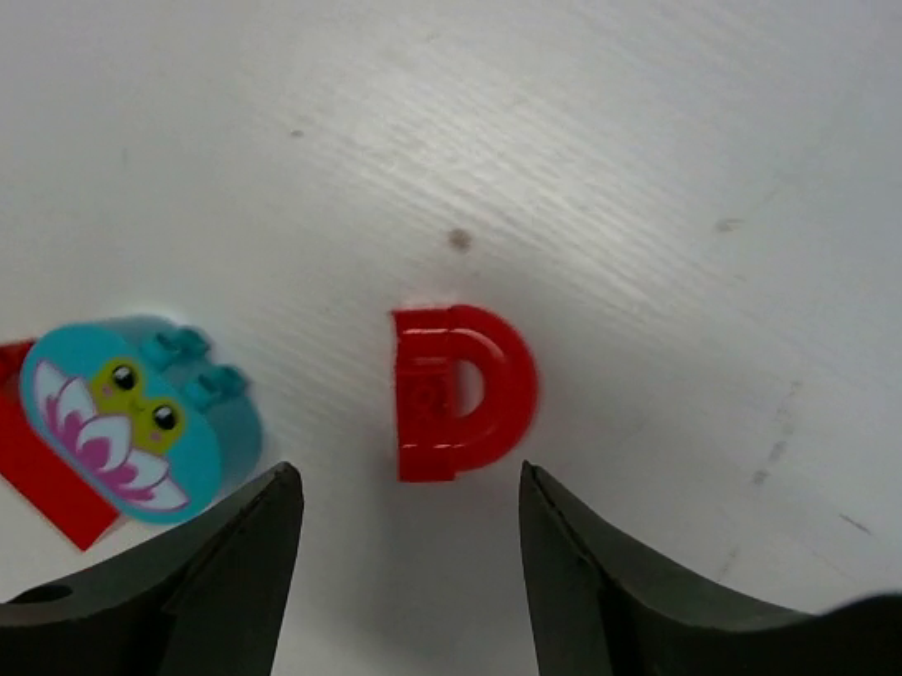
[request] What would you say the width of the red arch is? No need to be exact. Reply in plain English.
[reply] About 42 millimetres, judging by the image.
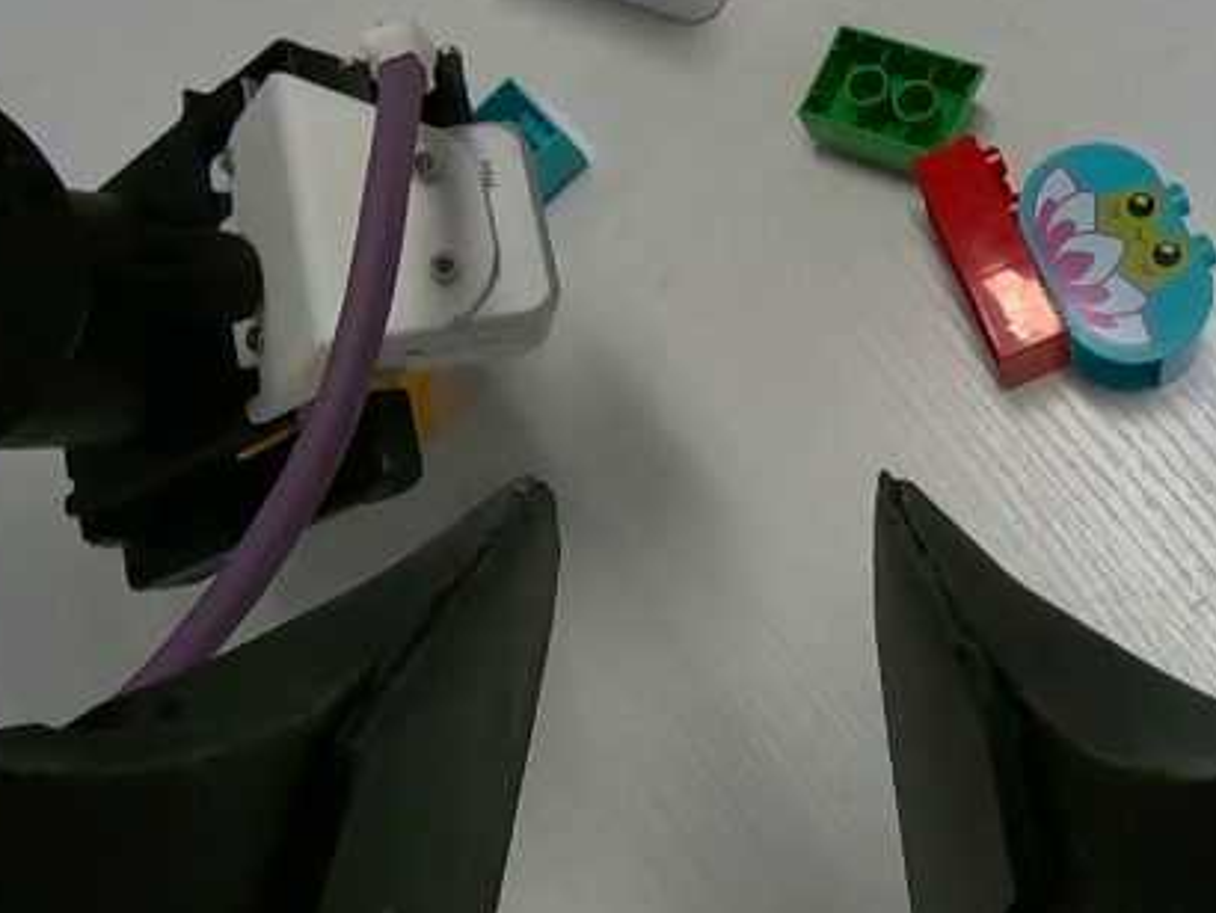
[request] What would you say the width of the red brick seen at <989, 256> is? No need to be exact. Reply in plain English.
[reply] About 19 millimetres, judging by the image.
